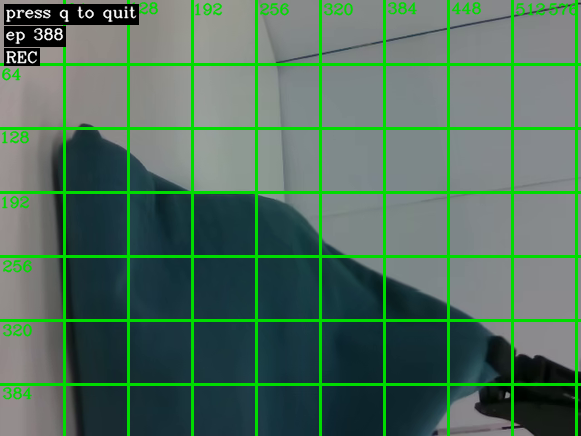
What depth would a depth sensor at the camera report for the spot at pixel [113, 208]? About 0.26m from the camera.
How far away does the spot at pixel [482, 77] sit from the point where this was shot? I'd say 1.03m.
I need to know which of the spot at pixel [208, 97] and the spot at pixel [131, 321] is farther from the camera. The more distant is the spot at pixel [208, 97].
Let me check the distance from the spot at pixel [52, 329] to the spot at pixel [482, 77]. Close to 0.96m.
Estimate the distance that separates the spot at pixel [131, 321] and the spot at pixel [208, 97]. approx 0.36m
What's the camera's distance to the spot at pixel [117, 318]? I'd say 0.25m.
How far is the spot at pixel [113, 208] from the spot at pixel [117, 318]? About 0.05m.
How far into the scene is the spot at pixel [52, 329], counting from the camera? 0.25m from the camera.
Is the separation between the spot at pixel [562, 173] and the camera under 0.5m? nope
